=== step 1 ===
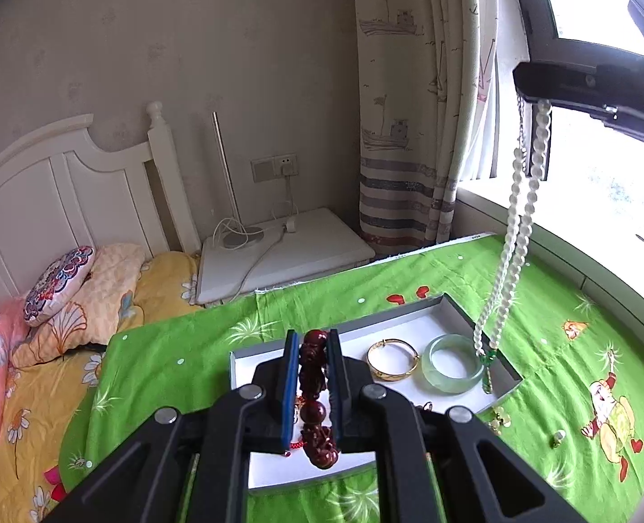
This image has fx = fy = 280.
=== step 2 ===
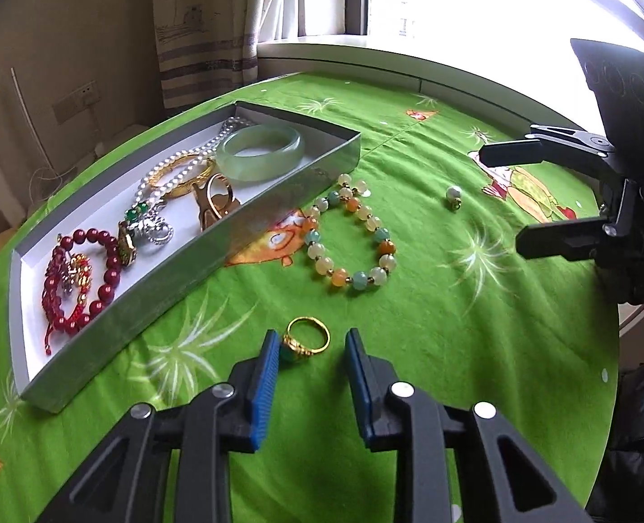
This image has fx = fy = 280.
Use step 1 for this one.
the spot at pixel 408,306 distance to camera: 35.2 centimeters.
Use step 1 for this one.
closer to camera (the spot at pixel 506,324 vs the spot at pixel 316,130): The spot at pixel 506,324.
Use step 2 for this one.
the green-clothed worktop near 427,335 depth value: 13.4 centimeters.
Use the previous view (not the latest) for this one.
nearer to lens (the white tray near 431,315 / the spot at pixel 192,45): The white tray near 431,315.
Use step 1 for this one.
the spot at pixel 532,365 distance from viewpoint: 26.1 centimeters.
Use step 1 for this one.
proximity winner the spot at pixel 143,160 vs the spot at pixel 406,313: The spot at pixel 406,313.
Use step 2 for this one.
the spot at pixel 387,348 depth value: 13.0 centimeters.
